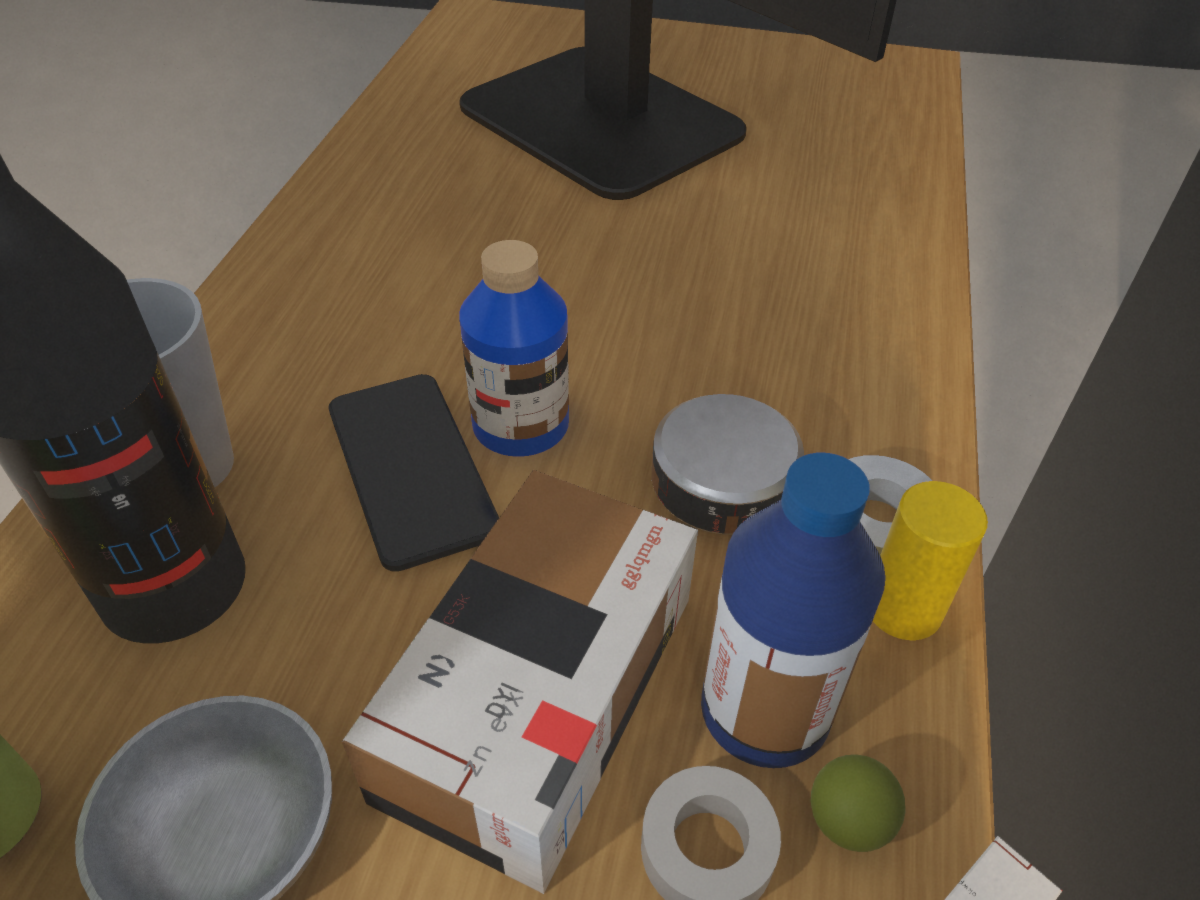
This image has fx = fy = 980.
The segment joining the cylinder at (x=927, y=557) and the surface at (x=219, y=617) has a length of 35.6 cm.
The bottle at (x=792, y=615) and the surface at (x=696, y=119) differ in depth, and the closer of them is the bottle at (x=792, y=615).
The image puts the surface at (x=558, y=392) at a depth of 56.7 cm.
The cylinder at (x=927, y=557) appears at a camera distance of 45.4 cm.
